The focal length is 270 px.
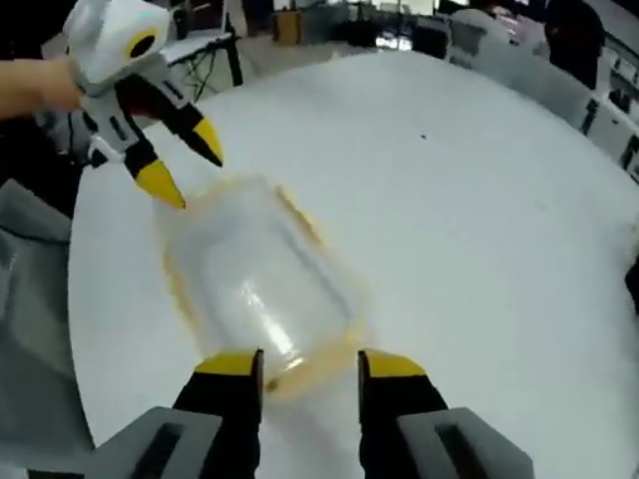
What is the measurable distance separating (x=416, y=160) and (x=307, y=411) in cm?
33.4

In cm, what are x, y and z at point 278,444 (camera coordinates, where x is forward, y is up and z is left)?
(15.6, -15.5, 2.8)

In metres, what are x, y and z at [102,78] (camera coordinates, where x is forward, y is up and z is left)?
(0.117, 0.117, 0.156)

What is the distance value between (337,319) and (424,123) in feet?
1.246

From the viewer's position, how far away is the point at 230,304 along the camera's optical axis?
23.3cm

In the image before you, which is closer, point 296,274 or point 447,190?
point 296,274

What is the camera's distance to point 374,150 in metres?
0.367

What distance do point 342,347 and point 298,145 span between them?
299 millimetres

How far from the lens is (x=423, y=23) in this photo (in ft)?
10.031

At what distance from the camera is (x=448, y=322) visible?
20.8 cm

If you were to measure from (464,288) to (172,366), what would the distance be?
0.281m

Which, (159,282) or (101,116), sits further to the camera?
(159,282)

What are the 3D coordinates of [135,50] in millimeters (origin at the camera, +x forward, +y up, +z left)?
(120, 136, 131)

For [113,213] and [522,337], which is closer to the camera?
[522,337]

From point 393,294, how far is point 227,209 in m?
0.214

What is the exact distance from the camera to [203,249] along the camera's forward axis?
10.80 inches

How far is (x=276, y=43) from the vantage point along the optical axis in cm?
410.7

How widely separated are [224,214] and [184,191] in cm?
9.4

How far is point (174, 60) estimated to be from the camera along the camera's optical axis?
474 millimetres

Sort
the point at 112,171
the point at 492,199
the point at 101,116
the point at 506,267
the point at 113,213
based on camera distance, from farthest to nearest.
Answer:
the point at 112,171
the point at 113,213
the point at 492,199
the point at 506,267
the point at 101,116

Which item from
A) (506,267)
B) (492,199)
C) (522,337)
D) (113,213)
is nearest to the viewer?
(522,337)

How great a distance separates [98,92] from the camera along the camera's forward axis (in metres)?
0.129

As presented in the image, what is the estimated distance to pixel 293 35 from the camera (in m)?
3.844
